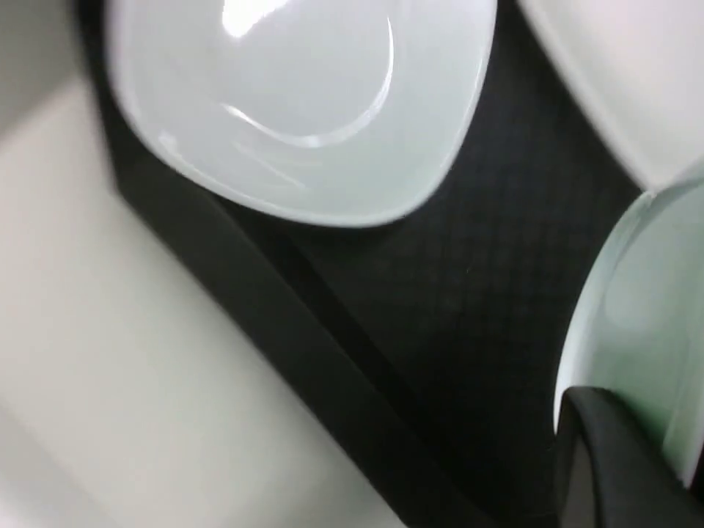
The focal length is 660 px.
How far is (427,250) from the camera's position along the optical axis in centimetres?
27.9

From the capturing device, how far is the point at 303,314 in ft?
0.801

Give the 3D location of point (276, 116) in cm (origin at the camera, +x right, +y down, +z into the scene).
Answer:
(-2.8, -5.5, 25.0)

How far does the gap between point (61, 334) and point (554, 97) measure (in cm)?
22.1

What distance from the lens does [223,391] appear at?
27.5cm

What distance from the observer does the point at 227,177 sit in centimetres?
24.2

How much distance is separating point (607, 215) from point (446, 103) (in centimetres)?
9.1

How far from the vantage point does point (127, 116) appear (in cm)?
23.9

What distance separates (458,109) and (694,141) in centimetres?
10.9

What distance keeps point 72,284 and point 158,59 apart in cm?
9.3

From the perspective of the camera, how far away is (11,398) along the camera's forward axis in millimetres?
261

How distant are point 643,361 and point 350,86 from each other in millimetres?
174

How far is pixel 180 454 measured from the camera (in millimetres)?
275

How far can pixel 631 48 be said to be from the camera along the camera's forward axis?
0.274 m

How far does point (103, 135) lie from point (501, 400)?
0.646ft

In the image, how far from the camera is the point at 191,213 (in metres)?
0.235

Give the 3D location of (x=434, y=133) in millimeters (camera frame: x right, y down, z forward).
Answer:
(32, -51, 259)

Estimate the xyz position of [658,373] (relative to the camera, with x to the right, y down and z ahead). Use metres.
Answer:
(0.048, 0.017, 0.103)
